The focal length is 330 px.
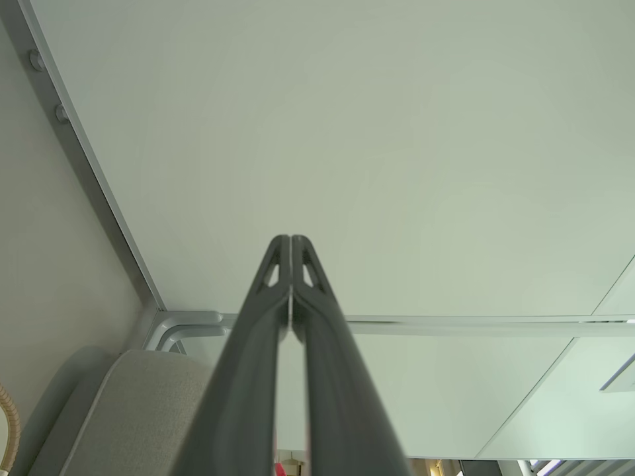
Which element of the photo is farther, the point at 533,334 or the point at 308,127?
the point at 533,334

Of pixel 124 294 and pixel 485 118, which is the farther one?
pixel 124 294

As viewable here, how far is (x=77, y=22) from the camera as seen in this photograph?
1.404ft

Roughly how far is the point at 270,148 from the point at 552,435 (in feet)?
5.041

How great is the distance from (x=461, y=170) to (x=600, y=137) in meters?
0.217

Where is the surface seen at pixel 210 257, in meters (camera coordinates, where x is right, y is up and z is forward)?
(-0.251, -0.045, 0.741)

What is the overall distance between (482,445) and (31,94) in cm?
182.4

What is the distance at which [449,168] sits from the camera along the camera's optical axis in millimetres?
596

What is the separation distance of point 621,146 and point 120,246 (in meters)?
1.051

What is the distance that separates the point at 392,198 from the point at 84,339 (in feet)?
2.351

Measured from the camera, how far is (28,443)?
500 millimetres

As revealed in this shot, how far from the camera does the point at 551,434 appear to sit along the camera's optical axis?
1301 mm

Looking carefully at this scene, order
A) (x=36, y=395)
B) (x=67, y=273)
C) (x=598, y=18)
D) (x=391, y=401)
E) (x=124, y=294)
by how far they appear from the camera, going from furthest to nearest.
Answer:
1. (x=391, y=401)
2. (x=124, y=294)
3. (x=67, y=273)
4. (x=36, y=395)
5. (x=598, y=18)

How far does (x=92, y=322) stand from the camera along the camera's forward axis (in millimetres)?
676

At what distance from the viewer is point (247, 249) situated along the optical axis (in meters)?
0.726

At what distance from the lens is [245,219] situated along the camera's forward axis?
67.3 centimetres

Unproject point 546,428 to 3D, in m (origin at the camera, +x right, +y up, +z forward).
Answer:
(0.844, -0.702, 1.259)

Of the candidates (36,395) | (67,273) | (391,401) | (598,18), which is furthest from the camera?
(391,401)

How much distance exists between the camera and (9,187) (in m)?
0.468

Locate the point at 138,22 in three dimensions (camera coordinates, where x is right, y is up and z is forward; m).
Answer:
(-0.264, 0.322, 0.434)

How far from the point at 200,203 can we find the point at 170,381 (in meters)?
0.346

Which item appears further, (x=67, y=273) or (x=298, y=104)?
(x=67, y=273)

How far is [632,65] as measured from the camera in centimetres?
48.2
